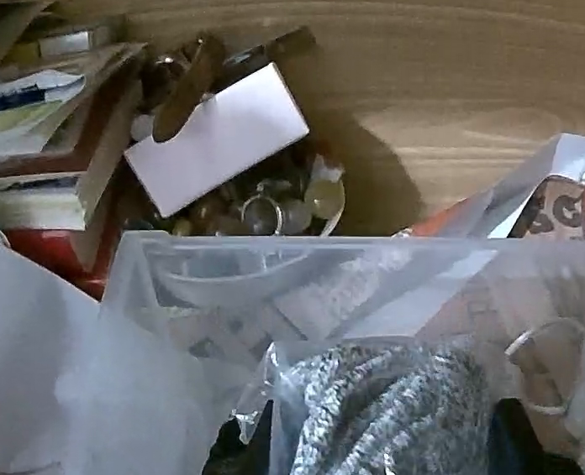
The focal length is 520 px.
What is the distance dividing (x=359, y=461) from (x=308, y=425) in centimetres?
1.2

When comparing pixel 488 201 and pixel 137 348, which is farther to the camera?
pixel 488 201

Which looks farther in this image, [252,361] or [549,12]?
[549,12]

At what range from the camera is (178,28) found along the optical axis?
244 mm

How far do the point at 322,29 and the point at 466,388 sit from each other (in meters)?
0.204

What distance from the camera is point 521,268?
6.31 inches

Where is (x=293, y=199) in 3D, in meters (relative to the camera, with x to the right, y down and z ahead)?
(0.000, -0.017, 0.229)

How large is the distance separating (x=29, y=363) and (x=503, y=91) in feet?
0.899

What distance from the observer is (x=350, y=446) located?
9.1 centimetres

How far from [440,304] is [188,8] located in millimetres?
185

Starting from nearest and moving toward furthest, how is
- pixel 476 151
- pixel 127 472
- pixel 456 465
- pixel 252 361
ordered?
1. pixel 456 465
2. pixel 127 472
3. pixel 252 361
4. pixel 476 151

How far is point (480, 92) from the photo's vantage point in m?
0.273

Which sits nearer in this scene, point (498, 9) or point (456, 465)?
point (456, 465)

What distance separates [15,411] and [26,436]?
1.1 cm

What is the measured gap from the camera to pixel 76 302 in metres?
0.190

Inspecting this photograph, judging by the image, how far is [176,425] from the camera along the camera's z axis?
0.156 metres

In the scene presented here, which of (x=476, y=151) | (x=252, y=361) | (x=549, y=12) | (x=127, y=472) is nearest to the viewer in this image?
(x=127, y=472)

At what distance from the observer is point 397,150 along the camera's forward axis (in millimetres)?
296

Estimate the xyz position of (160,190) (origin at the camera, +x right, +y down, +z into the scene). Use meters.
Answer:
(-0.055, -0.020, 0.211)

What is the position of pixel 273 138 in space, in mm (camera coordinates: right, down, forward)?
(-8, -40, 206)

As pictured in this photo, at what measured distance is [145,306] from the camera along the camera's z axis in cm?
15.1

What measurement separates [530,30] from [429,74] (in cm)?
6.3

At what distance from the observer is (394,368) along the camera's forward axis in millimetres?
101
